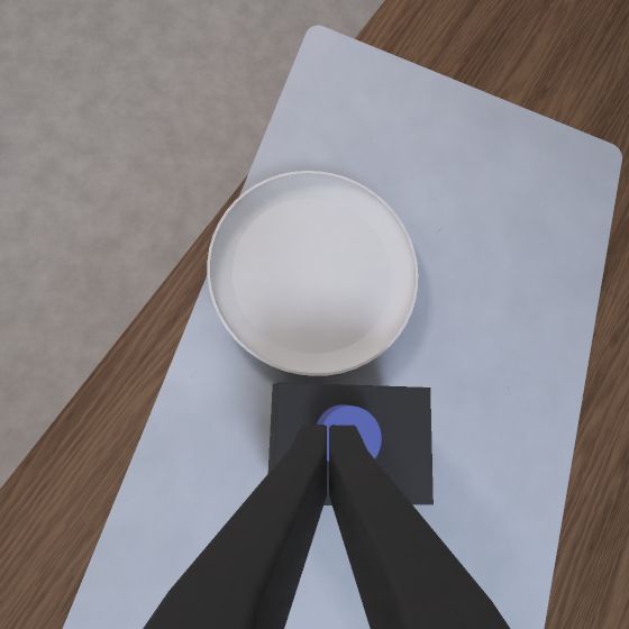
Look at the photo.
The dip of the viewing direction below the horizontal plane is 77 deg.
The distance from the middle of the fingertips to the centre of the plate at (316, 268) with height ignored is 104 millimetres.
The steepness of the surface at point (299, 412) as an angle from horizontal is 0 deg.
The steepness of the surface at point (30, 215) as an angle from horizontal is 0 deg.
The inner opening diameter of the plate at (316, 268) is 147 millimetres.
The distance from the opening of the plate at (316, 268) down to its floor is 12 millimetres.
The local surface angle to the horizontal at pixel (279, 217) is 0 deg.
